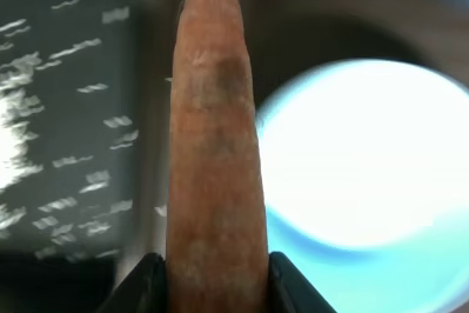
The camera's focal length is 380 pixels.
**Question:** Right or left: which way to slide the gripper toward the light blue cup?
**Answer:** right

**Question:** Let me know the depth of the light blue cup. Answer in mm. Digits only.
**Answer:** 212

